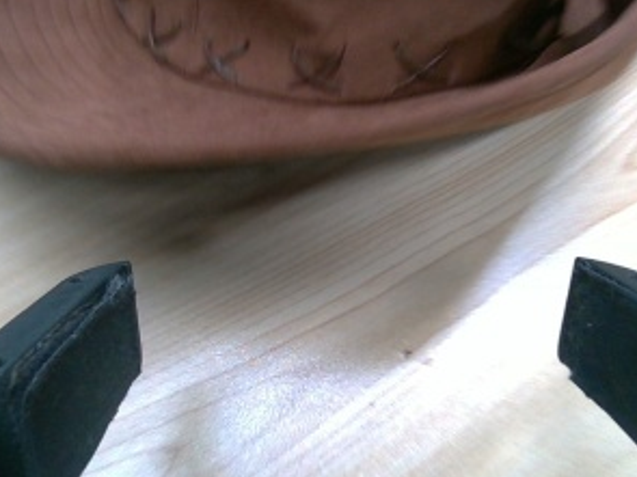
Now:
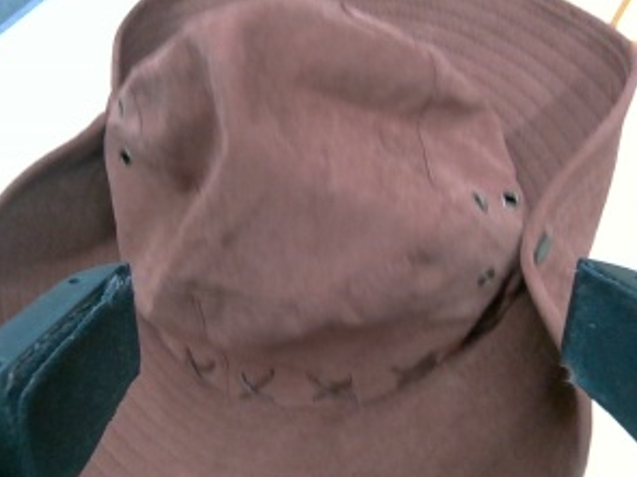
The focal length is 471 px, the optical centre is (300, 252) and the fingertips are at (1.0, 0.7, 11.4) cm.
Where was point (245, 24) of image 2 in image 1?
out of view
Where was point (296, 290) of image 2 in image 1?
out of view
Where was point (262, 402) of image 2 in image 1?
[222, 81]
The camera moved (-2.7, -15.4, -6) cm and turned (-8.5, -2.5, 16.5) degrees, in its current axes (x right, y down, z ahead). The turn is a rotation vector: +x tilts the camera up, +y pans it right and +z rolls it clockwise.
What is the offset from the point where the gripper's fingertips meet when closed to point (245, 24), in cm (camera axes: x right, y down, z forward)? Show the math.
Same point in image 1: out of view, so can't triangulate
Depth by eye ≈ 16.2 cm
Right of the camera = (x - centre x) × depth / focal length = (245 - 300) × 16.2 / 471 = -1.9 cm
Down from the camera = (y - centre y) × depth / focal length = (24 - 252) × 16.2 / 471 = -7.8 cm
Offset = (right, down, depth) - fingertips = (-1.9, -7.8, 16.2) - (1.0, 0.7, 11.4) = (-2.9, -8.5, 4.8) cm
Between the fingers? no
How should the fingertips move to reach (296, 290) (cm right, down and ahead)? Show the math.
Same point in image 1: out of view, so can't triangulate
Depth by eye ≈ 16.4 cm
Right of the camera = (x - centre x) × depth / focal length = (296 - 300) × 16.4 / 471 = -0.1 cm
Down from the camera = (y - centre y) × depth / focal length = (290 - 252) × 16.4 / 471 = 1.3 cm
Offset = (right, down, depth) - fingertips = (-0.1, 1.3, 16.4) - (1.0, 0.7, 11.4) = (-1.1, 0.6, 5.0) cm
Between the fingers? no
